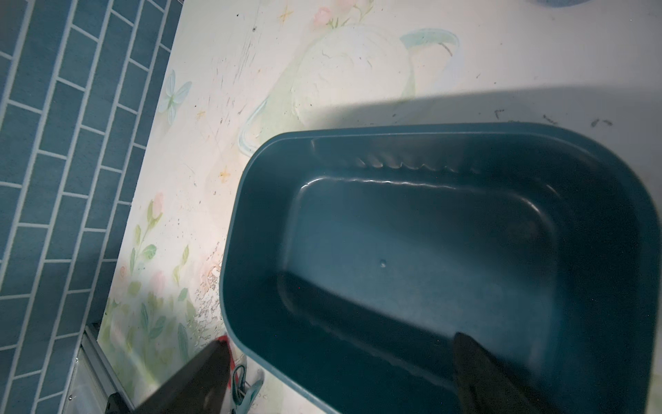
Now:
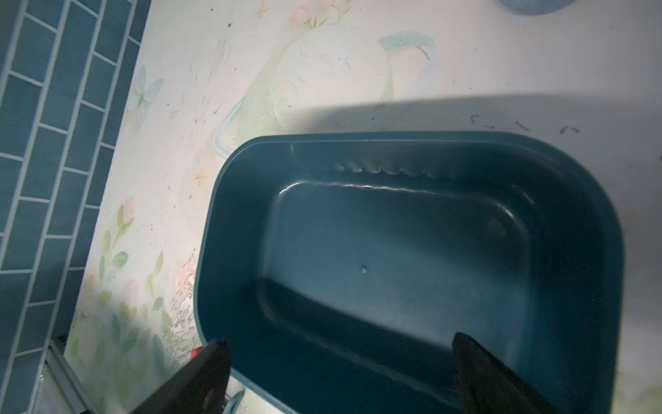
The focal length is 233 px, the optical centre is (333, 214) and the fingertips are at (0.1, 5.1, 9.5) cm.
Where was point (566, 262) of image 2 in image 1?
[598, 258]
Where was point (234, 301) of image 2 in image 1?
[256, 291]
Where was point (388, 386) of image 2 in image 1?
[406, 379]
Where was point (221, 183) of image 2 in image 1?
[246, 180]
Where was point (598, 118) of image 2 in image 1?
[634, 109]
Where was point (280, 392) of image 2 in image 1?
[300, 378]
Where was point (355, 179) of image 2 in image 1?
[376, 175]
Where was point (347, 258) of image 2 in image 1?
[366, 253]
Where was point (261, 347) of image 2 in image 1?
[281, 336]
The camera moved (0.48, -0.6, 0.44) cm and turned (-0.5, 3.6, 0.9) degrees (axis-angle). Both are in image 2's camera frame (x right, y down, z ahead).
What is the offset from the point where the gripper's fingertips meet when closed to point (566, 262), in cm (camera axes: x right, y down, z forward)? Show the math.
Match in image 1: (598, 258)
Lens distortion: small
Corrected for the turn = (598, 258) rotated by (0.5, -3.6, -0.9) degrees = (567, 249)
Parallax in y = 249 − 262 = -13 px
Pixels from centre = 249 − 214 = 35 px
Depth = (focal length × move down − pixels from centre × move ahead) ÷ parallax = (233 × (-0.6) − 35 × 0.44) ÷ (-13) = (-139.8 − 15.4) ÷ (-13) = -155.2 ÷ (-13) = 11.9 cm
Right of the camera ≈ 11.9 cm
Down from the camera ≈ 2.3 cm
Offset = (right, down, depth) − fingertips = (11.9, 2.3, 11.9) − (0.1, 5.1, 9.5) = (11.8, -2.8, 2.4) cm
Between the fingers? no
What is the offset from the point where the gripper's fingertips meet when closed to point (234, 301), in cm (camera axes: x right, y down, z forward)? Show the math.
Match in image 1: (256, 291)
Lens distortion: small
Corrected for the turn = (256, 291) rotated by (0.5, -3.6, -0.9) degrees = (241, 292)
Parallax in y = 292 − 301 = -9 px, too small to triangulate
Depth ≈ 22.0 cm
Right of the camera ≈ -9.4 cm
Down from the camera ≈ 7.6 cm
Offset = (right, down, depth) − fingertips = (-9.4, 7.6, 22.0) − (0.1, 5.1, 9.5) = (-9.5, 2.5, 12.5) cm
Between the fingers? no
